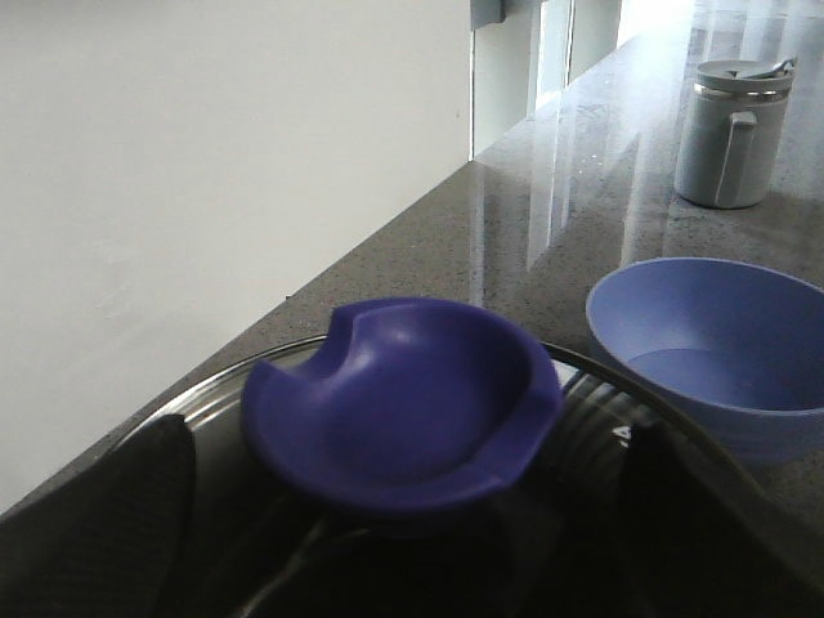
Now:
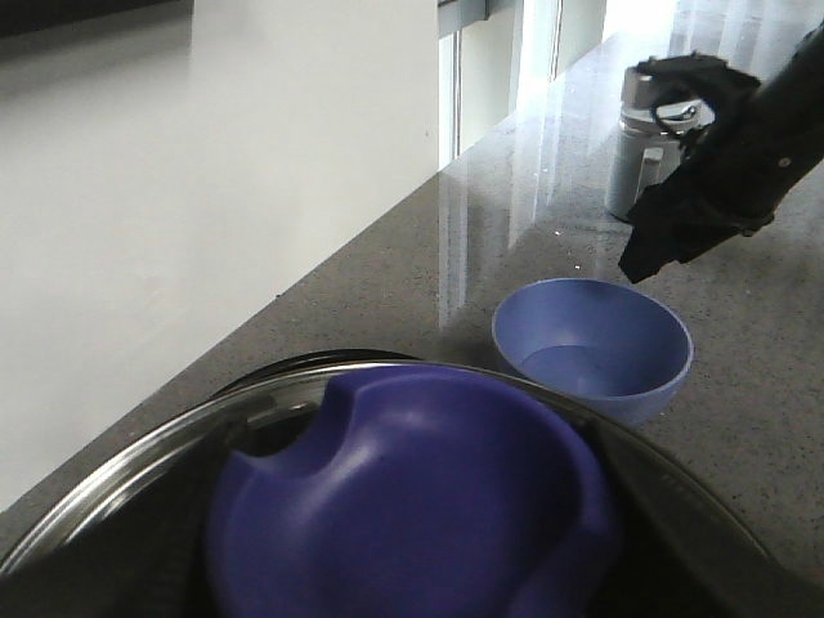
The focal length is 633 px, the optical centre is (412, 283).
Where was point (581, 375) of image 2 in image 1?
[701, 386]
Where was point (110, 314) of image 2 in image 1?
[57, 309]
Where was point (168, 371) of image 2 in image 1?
[143, 392]
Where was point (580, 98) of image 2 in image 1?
[616, 88]
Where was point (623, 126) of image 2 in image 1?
[700, 89]
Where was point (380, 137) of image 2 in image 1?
[407, 109]
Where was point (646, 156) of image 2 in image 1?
[736, 120]
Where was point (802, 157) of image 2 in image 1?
moved
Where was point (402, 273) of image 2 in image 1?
[440, 268]
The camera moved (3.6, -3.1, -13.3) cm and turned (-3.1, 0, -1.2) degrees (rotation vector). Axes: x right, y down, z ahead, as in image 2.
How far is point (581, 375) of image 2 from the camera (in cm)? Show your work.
Same point in image 1: (701, 386)
Lens distortion: small
Corrected for the turn = (701, 386) rotated by (3.1, 0, 1.2) degrees = (697, 357)
Parallax in x = 697 - 581 = 116 px
Pixels from centre = 697 - 412 = 285 px
Depth = (focal length · move right - pixels from centre · move ahead) / parallax = (633 · 3.6 - 285 · (-13.3)) / 116 = (2278.8 - (-3790.5)) / 116 = 6069.3 / 116 = 52.3 cm
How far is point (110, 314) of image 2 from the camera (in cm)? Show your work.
Same point in image 1: (57, 309)
Lens distortion: small
Corrected for the turn = (57, 309) rotated by (3.1, 0, 1.2) degrees = (57, 267)
Parallax in x = 57 - 110 = -53 px
Pixels from centre = 57 - 412 = -355 px
Depth = (focal length · move right - pixels from centre · move ahead) / parallax = (633 · 3.6 - (-355) · (-13.3)) / (-53) = (2278.8 - 4721.5) / (-53) = -2442.7 / (-53) = 46.1 cm
